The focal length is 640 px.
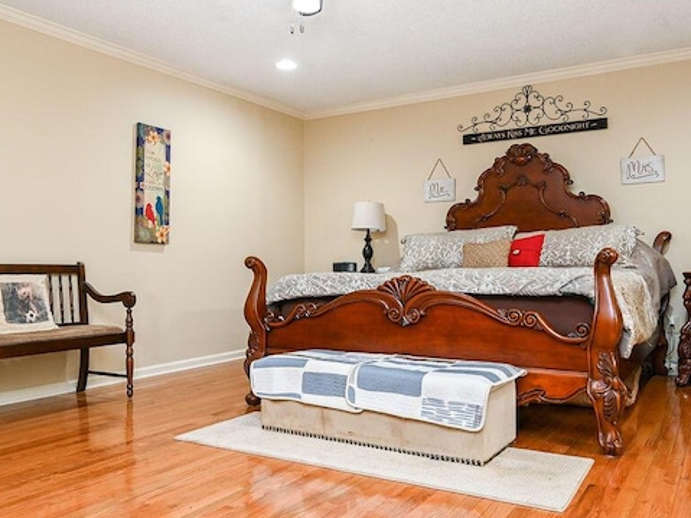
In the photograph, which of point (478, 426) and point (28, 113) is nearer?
point (478, 426)

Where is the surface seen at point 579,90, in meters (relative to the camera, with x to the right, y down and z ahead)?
(1.90, -1.38, 5.18)

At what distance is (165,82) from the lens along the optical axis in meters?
5.02

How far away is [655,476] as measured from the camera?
2.42m

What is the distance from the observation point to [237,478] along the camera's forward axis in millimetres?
2463

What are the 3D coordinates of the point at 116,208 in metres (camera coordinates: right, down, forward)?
(-1.65, -0.36, 4.63)

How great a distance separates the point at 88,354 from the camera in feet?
14.3

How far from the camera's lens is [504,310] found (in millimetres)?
3030

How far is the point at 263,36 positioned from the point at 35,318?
235 cm

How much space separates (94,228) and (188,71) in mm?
1542

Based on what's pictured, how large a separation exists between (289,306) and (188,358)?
1.73 m

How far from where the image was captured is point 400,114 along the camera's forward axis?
19.9ft

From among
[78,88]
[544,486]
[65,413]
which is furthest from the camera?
[78,88]

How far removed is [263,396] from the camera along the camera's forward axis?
314cm

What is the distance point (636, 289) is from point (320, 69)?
3047 millimetres

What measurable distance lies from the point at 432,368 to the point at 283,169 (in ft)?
12.8

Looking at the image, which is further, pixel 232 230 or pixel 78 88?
pixel 232 230

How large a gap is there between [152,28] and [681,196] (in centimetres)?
399

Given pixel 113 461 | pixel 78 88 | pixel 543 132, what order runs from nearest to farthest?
pixel 113 461, pixel 78 88, pixel 543 132

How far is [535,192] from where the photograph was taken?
17.1ft

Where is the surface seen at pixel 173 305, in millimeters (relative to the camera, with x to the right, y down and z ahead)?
(-1355, 363, 5079)

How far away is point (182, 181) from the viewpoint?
16.9ft
